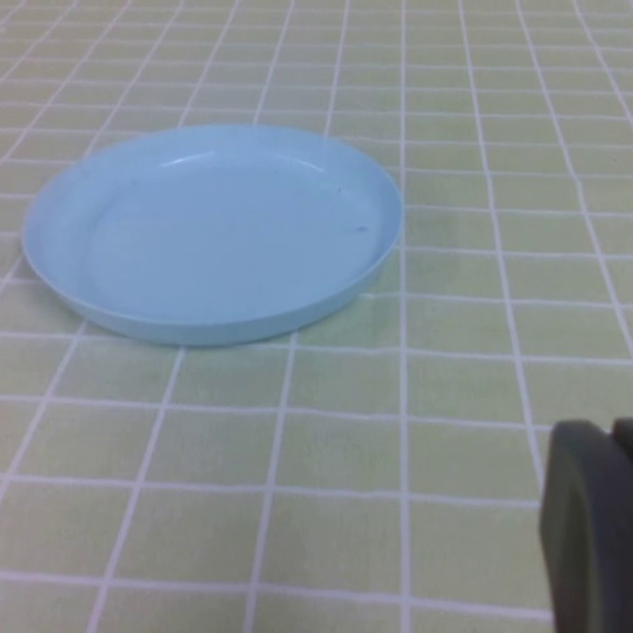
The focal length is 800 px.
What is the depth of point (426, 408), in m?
0.331
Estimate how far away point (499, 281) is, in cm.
39.8
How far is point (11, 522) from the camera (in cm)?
28.8
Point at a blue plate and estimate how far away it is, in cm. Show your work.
Location: (212, 231)
Endpoints: (23, 236), (398, 236)
Apparent size = 398 − 23 = 375 px
Physical size ≈ 18.8 cm
Distance from the camera = focal length × physical size / apparent size = 800 × 18.8 / 375 = 40.1 cm
